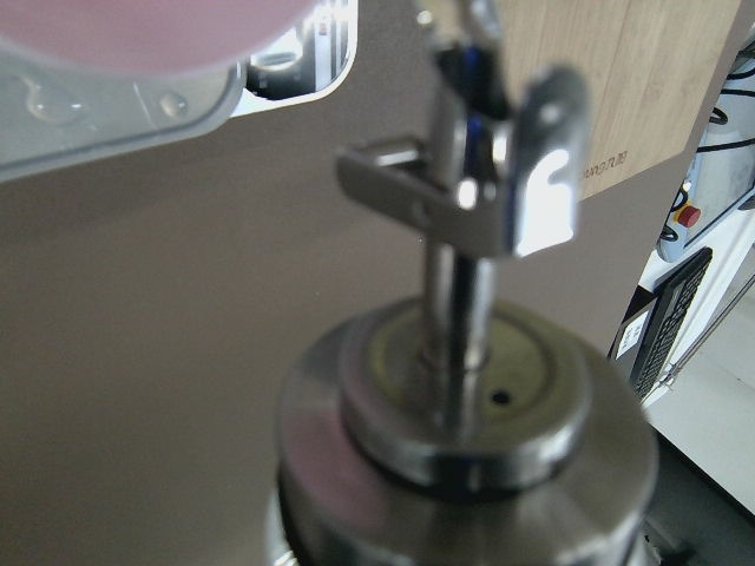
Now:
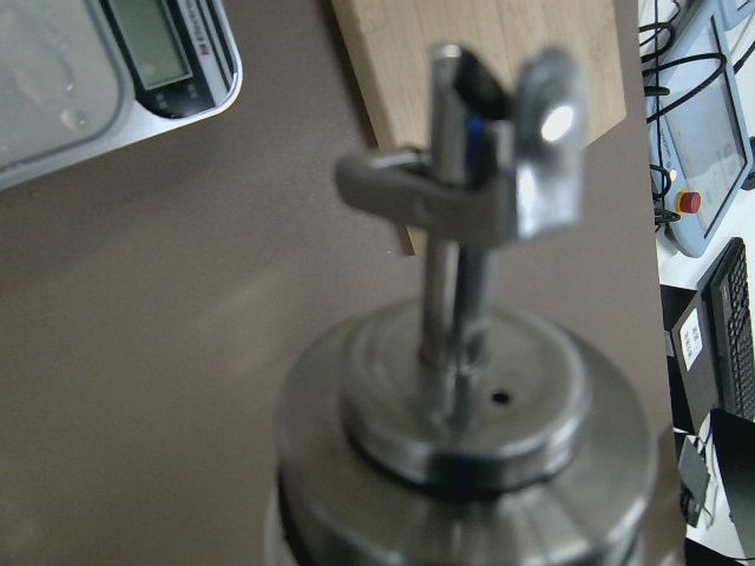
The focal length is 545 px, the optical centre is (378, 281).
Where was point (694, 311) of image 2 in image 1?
[646, 312]
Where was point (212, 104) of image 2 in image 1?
[313, 87]
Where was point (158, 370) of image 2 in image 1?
[175, 320]
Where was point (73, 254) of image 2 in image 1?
[122, 204]
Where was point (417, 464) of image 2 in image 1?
moved
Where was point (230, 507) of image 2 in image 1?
[204, 435]
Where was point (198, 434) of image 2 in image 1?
[195, 376]
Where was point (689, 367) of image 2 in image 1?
[618, 356]
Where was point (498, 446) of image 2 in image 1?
moved
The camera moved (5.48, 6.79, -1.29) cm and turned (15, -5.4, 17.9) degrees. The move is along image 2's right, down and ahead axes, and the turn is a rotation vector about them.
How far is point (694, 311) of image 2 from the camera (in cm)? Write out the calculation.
Match in image 1: (646, 312)
Lens distortion: small
With the camera's turn undone = (646, 312) rotated by (-15, 5.4, -17.9) degrees = (741, 362)
Shift in y = 362 - 311 = 51 px
Pixels from centre = 362 - 281 = 81 px
Depth = (focal length * move down - pixels from centre * move ahead) / shift = (545 * 6.79 - 81 * (-1.29)) / 51 = (3700.55 - (-104.49)) / 51 = 3805.04 / 51 = 74.6 cm
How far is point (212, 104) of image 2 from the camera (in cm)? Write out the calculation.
Match in image 1: (313, 87)
Lens distortion: small
With the camera's turn undone = (313, 87) rotated by (-15, 5.4, -17.9) degrees = (335, 256)
Shift in y = 256 - 104 = 152 px
Pixels from centre = 256 - 281 = -25 px
Depth = (focal length * move down - pixels from centre * move ahead) / shift = (545 * 6.79 - (-25) * (-1.29)) / 152 = (3700.55 - 32.25) / 152 = 3668.3 / 152 = 24.1 cm
